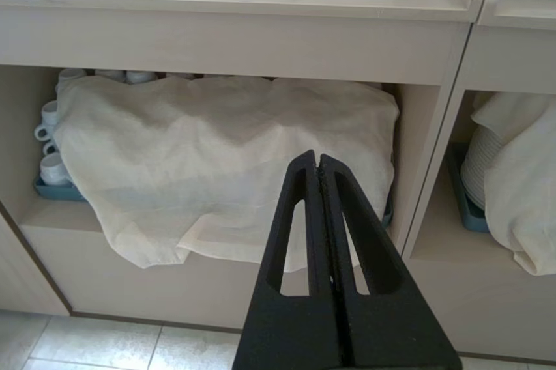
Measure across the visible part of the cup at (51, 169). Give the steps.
True size: about 7.4 cm
Opposite edges: (45, 155), (59, 186)
Size in the image = sqrt((59 - 45)^2 + (186 - 155)^2) = 34 px
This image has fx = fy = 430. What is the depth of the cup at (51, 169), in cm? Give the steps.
Distance from the camera = focal length * true size / size in the image = 430 * 7.4 / 34 = 93.6 cm
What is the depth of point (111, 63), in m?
0.614
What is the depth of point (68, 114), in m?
0.906
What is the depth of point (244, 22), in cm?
54.7
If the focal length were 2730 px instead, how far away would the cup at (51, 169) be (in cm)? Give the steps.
Distance from the camera = focal length * true size / size in the image = 2730 * 7.4 / 34 = 594.2 cm
